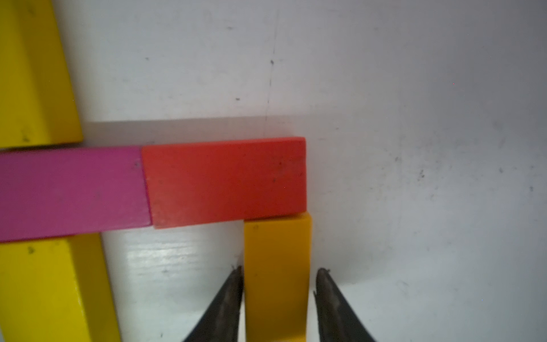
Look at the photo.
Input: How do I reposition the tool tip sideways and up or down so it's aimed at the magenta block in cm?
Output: Left by 6.9 cm; up by 5.6 cm
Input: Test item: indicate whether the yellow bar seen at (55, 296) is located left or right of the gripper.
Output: Left
